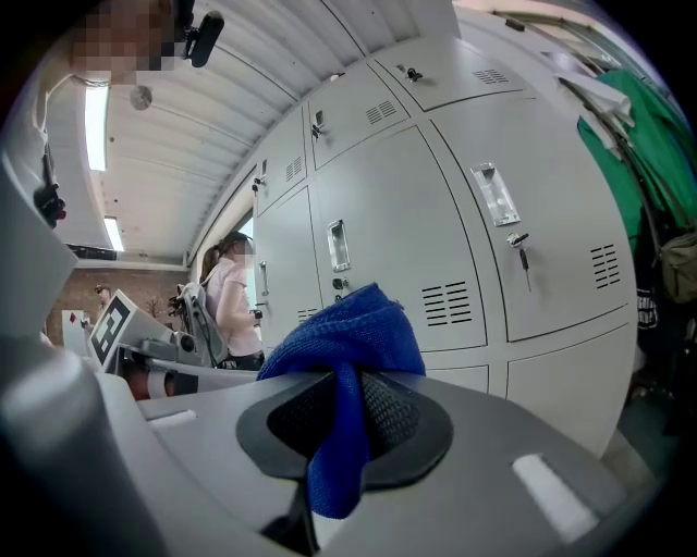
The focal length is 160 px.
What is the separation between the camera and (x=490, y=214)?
18.9 cm

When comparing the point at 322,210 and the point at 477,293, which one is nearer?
the point at 477,293

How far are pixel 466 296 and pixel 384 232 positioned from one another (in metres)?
0.17

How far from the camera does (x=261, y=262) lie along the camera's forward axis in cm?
49.2

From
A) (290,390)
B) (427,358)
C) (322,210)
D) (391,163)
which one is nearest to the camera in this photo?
(290,390)

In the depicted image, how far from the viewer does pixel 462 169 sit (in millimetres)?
207

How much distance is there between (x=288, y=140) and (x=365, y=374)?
716 millimetres

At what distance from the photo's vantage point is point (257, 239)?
20.42 inches

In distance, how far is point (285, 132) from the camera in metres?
0.49

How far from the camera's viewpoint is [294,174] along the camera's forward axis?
1.402 ft

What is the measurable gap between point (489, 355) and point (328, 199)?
1.393 feet

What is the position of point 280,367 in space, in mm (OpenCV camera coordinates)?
(-43, 55, 93)

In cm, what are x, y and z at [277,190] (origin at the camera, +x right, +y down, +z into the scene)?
(-23.1, -29.2, 47.1)

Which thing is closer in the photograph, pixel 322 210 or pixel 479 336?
pixel 479 336

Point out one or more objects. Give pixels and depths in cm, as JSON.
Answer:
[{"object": "cloth", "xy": [345, 334], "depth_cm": 9.4}]

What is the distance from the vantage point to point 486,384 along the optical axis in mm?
181

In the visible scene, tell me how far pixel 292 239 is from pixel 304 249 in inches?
2.28

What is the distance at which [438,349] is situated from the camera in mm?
228
